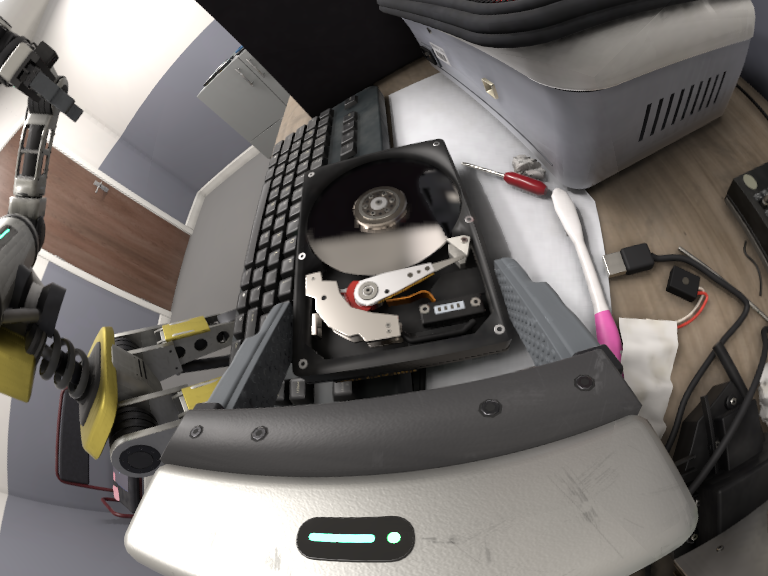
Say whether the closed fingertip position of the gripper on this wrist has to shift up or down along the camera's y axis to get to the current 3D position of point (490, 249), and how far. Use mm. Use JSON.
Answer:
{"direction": "up", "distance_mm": 28}

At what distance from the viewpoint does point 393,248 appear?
0.165 m

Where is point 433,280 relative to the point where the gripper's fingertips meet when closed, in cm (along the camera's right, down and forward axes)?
(2.1, -0.9, 0.6)

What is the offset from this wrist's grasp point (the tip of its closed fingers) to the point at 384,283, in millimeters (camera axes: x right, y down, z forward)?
(-4, -7, 1)

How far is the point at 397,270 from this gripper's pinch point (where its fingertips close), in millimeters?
14

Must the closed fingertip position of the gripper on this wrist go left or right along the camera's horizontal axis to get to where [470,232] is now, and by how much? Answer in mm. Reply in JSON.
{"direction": "right", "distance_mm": 40}

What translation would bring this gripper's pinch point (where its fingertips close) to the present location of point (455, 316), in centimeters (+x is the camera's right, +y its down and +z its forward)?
(2.8, 0.8, -1.3)

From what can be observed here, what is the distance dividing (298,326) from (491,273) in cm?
9.7

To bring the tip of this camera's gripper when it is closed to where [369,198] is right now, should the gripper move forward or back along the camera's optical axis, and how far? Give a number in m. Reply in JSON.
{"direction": "forward", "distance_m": 0.030}

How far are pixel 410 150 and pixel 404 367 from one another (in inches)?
5.59

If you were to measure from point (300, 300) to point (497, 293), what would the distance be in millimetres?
97

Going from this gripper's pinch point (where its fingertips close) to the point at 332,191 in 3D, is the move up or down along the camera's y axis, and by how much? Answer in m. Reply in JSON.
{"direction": "up", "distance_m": 0.070}

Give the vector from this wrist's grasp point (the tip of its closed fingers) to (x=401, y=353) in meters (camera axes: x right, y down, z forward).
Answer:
(0.003, 0.023, -0.021)

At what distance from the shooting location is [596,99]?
9.3 cm

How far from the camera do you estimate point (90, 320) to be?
146.2cm

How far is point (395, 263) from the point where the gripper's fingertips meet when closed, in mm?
20

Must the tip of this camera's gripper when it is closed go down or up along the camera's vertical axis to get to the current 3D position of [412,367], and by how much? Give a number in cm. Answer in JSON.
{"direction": "down", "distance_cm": 3.1}

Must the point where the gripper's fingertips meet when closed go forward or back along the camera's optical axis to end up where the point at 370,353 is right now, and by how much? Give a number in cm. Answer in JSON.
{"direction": "back", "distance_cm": 1.8}

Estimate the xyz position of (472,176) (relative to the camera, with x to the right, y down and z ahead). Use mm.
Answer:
(63, -79, 205)

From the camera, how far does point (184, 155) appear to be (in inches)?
88.74
